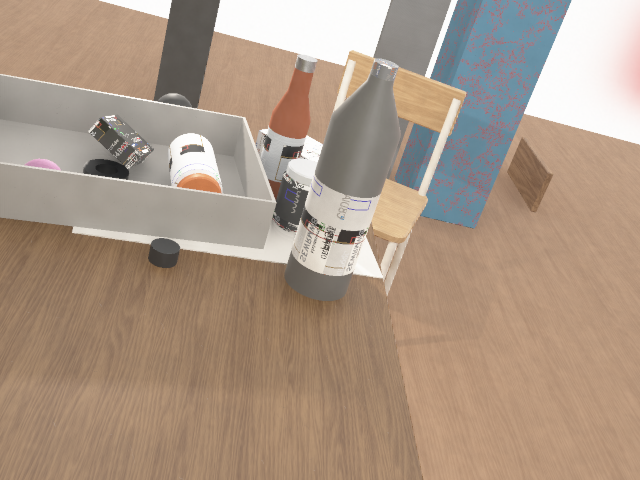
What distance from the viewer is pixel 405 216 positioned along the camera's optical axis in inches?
98.70

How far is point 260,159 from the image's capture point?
1152 millimetres

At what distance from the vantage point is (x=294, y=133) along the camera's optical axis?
3.767 feet

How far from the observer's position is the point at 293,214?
1119 millimetres

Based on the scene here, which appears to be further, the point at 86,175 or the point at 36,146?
the point at 36,146

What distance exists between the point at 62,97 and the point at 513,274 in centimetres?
258.9

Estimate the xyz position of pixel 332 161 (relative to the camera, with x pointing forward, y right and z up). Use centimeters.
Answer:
(91.9, 1.5, 9.4)

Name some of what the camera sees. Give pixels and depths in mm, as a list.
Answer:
- jar (193, 164): 1082 mm
- bottle (346, 188): 923 mm

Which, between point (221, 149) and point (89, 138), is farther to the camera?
point (221, 149)

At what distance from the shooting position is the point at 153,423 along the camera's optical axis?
733mm

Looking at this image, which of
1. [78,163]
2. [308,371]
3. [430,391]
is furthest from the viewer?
[430,391]

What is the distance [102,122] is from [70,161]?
8.7cm

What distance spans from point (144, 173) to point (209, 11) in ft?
7.838

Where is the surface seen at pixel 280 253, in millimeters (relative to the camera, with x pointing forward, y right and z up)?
(1078, -56, -19)

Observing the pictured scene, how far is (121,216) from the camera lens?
0.999m

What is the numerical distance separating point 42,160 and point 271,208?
304mm

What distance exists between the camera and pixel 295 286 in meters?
1.002

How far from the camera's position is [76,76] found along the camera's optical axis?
4.036 metres
